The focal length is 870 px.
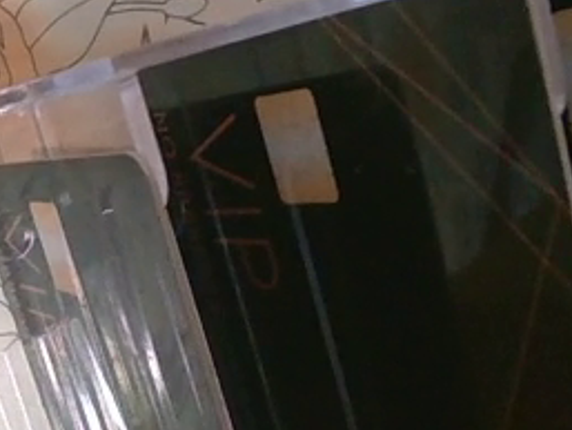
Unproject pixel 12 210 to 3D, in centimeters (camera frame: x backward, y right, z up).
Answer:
(-13.3, -4.3, 0.1)

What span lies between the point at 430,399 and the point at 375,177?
0.02 meters

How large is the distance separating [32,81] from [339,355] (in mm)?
78

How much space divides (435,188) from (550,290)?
0.01 metres

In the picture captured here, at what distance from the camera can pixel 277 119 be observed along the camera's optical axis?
0.09 meters

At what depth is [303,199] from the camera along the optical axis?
0.281 ft

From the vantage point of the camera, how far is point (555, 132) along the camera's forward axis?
67mm

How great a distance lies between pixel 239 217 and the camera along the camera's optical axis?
93 millimetres

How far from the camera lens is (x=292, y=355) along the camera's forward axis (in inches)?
3.72

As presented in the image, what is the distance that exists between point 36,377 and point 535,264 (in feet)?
0.32

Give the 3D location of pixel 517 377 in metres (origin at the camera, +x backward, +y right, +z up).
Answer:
(-0.076, 0.020, -0.014)

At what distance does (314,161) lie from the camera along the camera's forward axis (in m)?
0.08

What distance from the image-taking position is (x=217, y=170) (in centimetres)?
9.3

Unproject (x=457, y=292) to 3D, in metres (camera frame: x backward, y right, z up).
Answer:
(-0.078, 0.015, -0.007)

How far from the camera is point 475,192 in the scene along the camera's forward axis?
2.88 inches

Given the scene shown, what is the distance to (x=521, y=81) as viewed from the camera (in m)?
0.07
